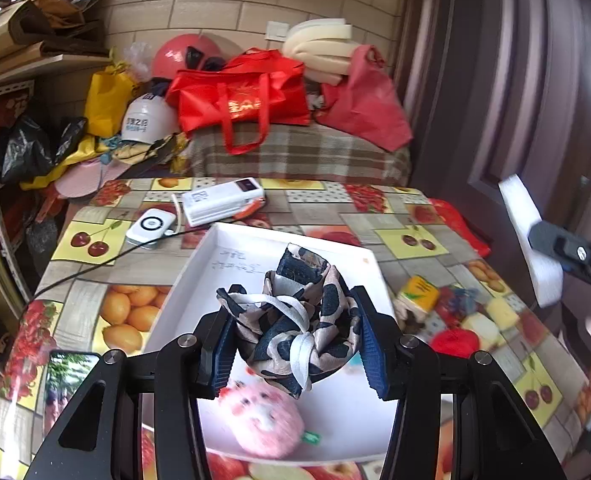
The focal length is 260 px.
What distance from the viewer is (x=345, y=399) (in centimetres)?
22.2

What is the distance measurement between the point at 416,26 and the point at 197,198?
1012 mm

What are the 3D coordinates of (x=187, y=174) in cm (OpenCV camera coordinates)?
(-31.1, -18.7, 69.1)

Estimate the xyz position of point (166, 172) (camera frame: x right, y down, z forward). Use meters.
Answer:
(-0.391, -0.200, 0.701)

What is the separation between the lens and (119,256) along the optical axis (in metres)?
0.32

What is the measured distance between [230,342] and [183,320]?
21.8 centimetres

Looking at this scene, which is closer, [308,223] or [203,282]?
[203,282]

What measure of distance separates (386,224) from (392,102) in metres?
0.43

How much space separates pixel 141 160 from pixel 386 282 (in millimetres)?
718

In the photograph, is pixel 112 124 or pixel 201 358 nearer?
pixel 201 358

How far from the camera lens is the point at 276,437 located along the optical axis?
152mm

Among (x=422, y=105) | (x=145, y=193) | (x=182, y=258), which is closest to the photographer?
(x=182, y=258)

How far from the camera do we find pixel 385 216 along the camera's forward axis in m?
0.59

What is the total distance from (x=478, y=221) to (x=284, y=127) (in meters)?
0.73

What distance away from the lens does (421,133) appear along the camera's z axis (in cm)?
79.6

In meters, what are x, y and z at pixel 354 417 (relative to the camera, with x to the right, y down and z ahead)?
(0.057, 0.172, 0.206)

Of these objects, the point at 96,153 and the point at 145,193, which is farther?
the point at 96,153

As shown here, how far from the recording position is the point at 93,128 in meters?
0.59

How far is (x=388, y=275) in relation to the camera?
411 millimetres

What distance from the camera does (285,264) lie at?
0.390ft

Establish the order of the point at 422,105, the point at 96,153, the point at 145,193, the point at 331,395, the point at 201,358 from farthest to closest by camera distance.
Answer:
the point at 422,105 > the point at 96,153 > the point at 145,193 > the point at 331,395 > the point at 201,358

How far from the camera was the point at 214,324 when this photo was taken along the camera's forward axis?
84mm
